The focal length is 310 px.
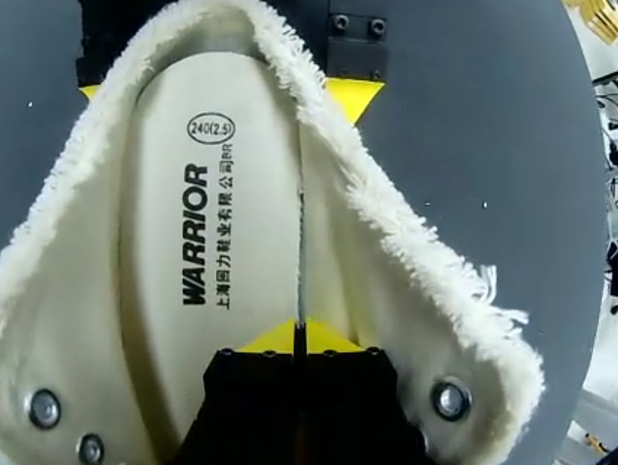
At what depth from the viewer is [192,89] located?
0.334 ft

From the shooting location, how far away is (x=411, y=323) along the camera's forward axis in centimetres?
7.3

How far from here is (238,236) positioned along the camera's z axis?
0.108 meters

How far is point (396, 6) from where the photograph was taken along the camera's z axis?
132 millimetres

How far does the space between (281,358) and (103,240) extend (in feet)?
0.205

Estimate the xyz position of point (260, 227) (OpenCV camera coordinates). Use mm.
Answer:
(-17, -2, 109)

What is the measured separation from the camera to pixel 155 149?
0.328 ft

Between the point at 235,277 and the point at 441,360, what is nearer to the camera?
the point at 441,360

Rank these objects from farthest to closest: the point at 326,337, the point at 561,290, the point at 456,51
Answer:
the point at 561,290 → the point at 456,51 → the point at 326,337

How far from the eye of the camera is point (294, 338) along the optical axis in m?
0.100

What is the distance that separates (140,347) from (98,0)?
0.455 ft

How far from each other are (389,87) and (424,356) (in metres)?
0.120

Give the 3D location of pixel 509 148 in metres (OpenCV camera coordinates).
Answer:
(0.115, -0.046, 0.145)

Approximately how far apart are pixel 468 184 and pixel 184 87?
13.8 cm

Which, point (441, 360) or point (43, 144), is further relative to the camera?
point (43, 144)

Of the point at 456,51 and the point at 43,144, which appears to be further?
the point at 456,51

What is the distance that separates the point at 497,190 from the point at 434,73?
7.1 centimetres

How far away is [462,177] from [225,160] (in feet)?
0.371

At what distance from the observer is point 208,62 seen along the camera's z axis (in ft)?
0.335

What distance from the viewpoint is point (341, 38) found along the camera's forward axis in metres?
0.088

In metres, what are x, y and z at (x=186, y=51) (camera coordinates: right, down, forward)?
(-0.047, -0.069, 0.098)

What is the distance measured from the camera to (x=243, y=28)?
9.3 centimetres

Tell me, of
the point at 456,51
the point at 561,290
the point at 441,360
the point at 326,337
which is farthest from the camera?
the point at 561,290
